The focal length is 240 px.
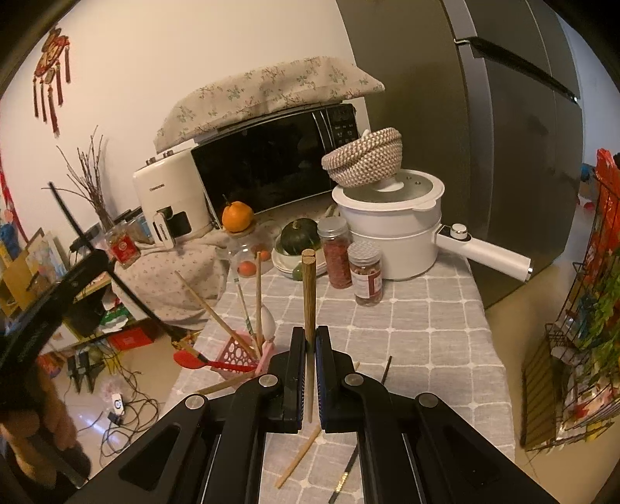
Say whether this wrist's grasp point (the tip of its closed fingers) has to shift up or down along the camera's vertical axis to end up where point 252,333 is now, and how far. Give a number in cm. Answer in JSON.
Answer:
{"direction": "down", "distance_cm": 5.1}

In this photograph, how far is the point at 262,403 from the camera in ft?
0.220

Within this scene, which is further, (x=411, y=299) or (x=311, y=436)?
(x=411, y=299)

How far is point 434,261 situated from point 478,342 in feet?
0.717

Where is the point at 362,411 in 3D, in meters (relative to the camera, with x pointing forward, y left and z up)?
(0.064, -0.016, -0.043)

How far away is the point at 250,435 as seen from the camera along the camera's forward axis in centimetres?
5.1

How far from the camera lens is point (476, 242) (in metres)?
0.357

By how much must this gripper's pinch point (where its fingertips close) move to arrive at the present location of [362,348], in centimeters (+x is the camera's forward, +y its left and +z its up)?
(25.5, -8.4, -9.2)

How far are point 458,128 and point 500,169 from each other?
5.47 inches

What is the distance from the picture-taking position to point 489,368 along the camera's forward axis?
0.277 m

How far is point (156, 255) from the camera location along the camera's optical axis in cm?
67.5

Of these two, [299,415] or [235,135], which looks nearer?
[299,415]

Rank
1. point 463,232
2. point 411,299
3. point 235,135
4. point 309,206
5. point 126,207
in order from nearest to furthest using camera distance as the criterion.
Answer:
1. point 463,232
2. point 411,299
3. point 235,135
4. point 309,206
5. point 126,207

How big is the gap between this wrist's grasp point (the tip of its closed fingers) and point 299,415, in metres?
0.064

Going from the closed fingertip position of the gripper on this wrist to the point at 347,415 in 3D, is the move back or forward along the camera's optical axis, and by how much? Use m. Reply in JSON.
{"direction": "back", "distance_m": 0.064}

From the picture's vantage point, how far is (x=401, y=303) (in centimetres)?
43.6

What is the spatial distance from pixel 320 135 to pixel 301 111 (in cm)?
8.3

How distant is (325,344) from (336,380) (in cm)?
2.4

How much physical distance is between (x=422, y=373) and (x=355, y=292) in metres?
0.197

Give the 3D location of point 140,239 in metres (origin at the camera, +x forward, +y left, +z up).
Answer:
(0.706, 0.630, 0.124)

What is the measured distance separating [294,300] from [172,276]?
444 mm

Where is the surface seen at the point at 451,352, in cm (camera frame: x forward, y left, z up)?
(32.6, -22.7, -13.0)

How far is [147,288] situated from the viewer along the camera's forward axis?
2.212 ft

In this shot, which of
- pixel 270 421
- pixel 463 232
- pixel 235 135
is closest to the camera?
pixel 270 421

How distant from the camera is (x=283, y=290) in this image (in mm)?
547

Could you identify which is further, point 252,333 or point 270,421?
point 252,333

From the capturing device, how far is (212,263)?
68.4cm
